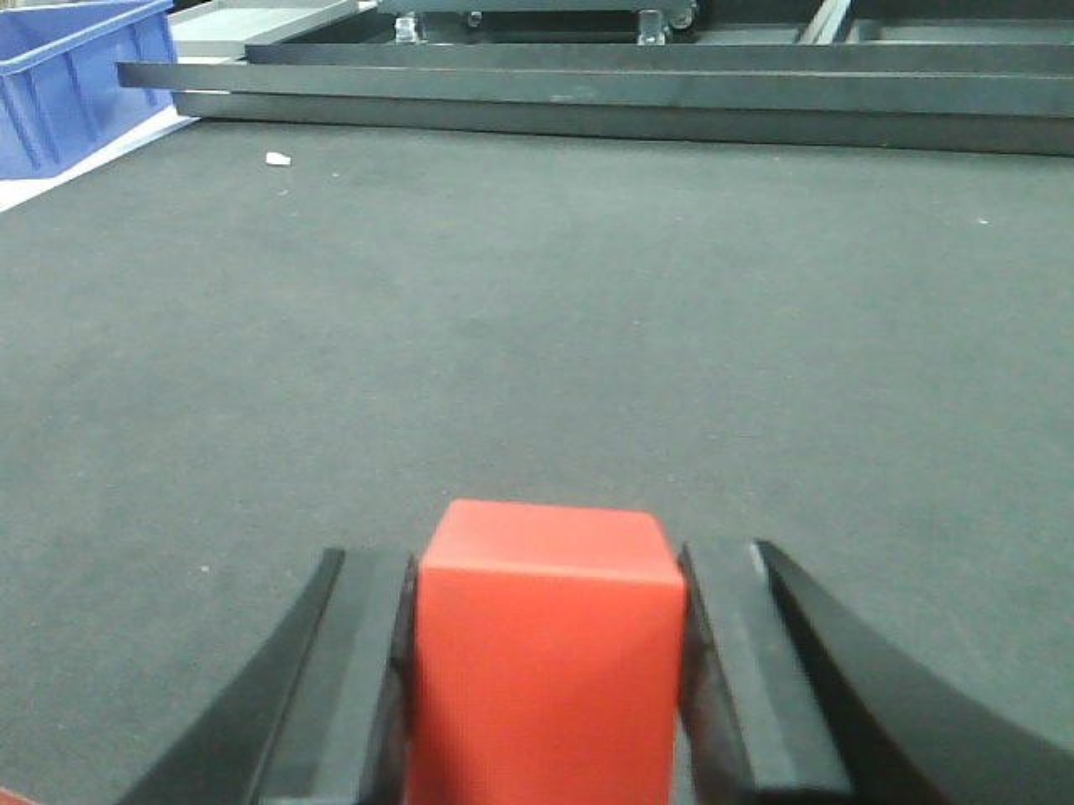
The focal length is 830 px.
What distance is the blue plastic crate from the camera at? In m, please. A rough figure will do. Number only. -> 1.26
